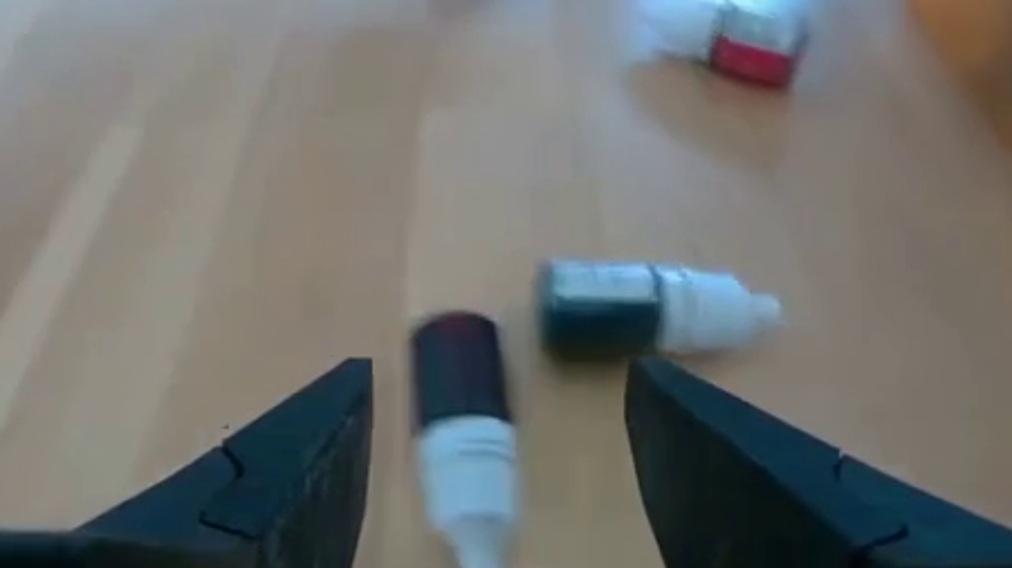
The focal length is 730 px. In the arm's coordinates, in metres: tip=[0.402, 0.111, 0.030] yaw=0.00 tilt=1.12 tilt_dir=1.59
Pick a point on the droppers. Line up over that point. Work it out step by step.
Droppers: pixel (465, 416)
Spot straight below the gripper: (479, 454)
Offset right in the picture ≈ -0.002 m
Offset up in the picture ≈ 0.007 m
Picture right, in the arm's axes = (cos(yaw), sin(yaw)) = (cos(0.00), sin(0.00)) = (1.000, 0.000)
Picture up, in the arm's axes = (-sin(yaw), cos(yaw)) = (0.000, 1.000)
Move = offset right × picture right + offset up × picture up = -0.002 × (1.000, 0.000) + 0.007 × (0.000, 1.000) = (-0.002, 0.007) m
New position = tip + move = (0.402, 0.111) + (-0.002, 0.007) = (0.400, 0.118) m
Distance to move = √((-0.002)² + 0.007²) = 0.007 m
Lined up before the move (within 0.02 m)? 0.007 < 0.02, so yes
